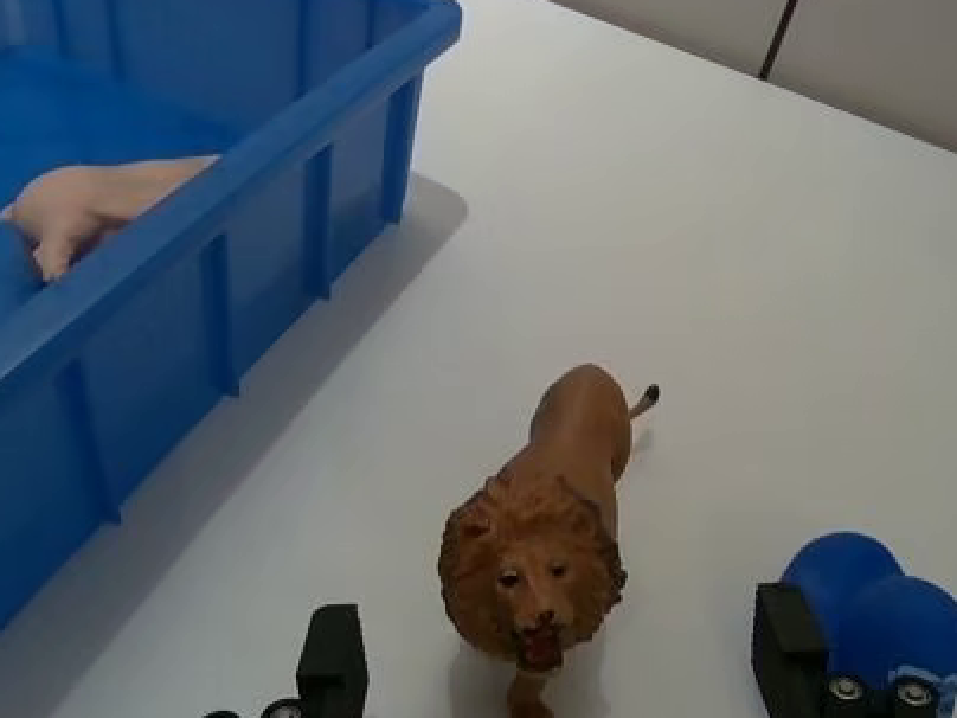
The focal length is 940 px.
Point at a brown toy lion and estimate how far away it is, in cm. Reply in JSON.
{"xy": [531, 577], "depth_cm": 14.7}
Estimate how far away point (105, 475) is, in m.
0.195
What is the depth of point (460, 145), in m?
0.358
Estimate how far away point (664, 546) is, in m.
0.239
